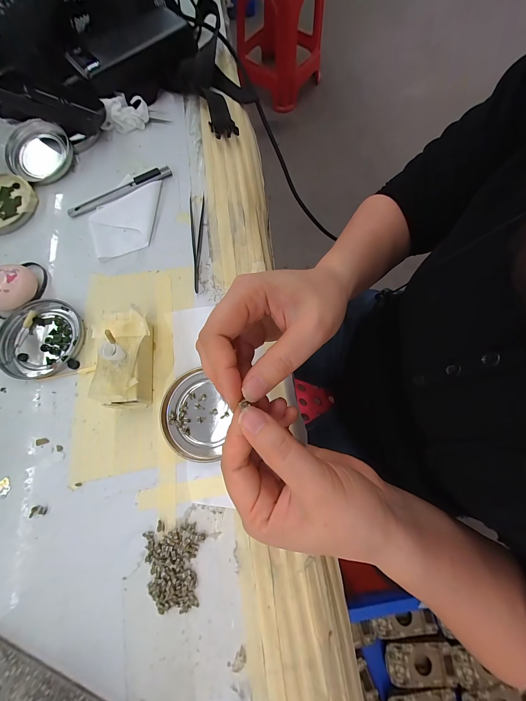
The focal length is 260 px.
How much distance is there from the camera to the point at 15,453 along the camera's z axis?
9.06 inches

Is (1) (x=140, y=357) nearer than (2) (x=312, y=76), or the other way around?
(1) (x=140, y=357)

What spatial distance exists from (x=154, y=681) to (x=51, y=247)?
396 mm

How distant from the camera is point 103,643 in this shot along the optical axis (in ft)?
0.645

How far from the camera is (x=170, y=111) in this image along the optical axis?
0.333 m

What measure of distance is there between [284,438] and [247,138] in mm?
363

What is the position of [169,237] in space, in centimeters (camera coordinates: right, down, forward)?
(-10.5, -12.7, 28.5)

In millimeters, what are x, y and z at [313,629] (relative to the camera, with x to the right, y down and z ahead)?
(36, 200, 197)

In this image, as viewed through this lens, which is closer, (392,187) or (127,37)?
(392,187)

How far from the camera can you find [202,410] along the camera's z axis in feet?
0.785

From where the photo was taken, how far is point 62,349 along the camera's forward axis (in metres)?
0.252

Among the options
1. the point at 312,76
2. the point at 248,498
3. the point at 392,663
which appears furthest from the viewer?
the point at 312,76

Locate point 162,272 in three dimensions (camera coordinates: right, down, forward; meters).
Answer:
(-0.109, -0.086, 0.277)

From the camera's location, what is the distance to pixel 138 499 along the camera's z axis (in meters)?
0.222

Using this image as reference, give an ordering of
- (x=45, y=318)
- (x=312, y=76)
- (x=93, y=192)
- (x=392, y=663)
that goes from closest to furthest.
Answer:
(x=45, y=318), (x=93, y=192), (x=392, y=663), (x=312, y=76)

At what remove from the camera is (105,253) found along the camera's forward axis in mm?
279

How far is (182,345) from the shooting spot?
0.255 metres

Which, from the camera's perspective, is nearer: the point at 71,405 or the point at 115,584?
the point at 115,584

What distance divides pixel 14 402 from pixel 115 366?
11.6 centimetres

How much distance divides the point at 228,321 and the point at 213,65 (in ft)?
1.364

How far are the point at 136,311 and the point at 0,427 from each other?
0.162m

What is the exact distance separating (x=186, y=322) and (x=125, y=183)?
7.66 inches

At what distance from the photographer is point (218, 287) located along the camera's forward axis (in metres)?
0.271
